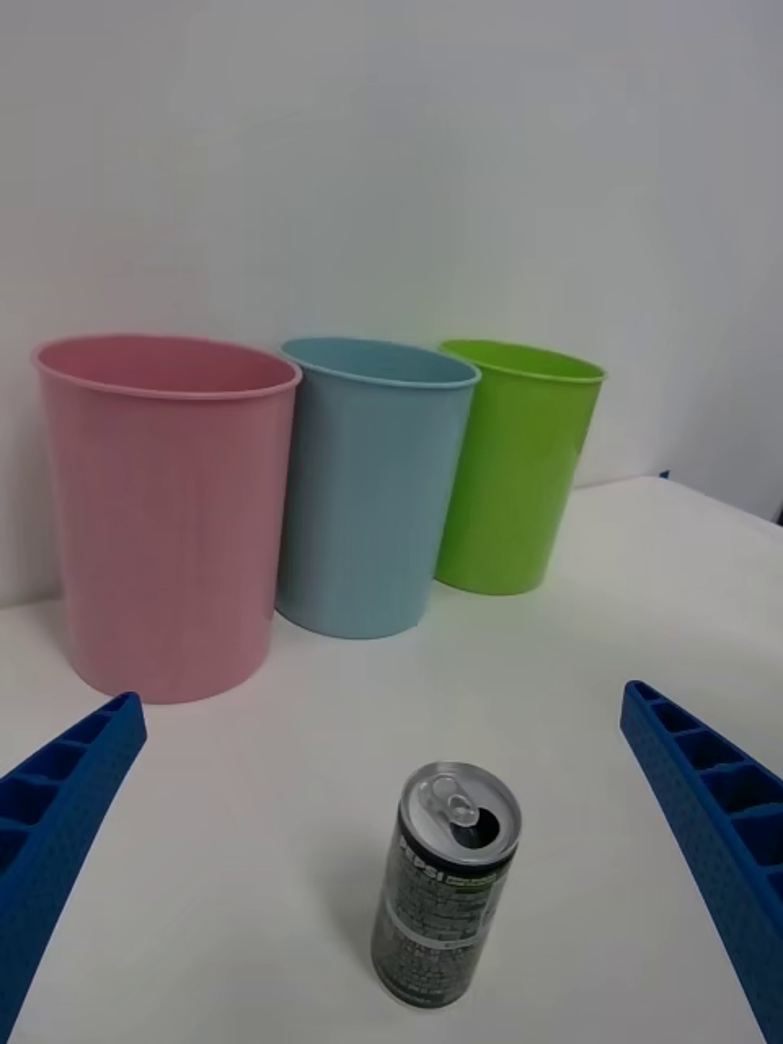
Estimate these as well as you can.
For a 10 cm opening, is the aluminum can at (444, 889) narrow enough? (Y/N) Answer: Y
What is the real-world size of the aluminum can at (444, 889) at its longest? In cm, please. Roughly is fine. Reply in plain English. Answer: Best guess, 11 cm.
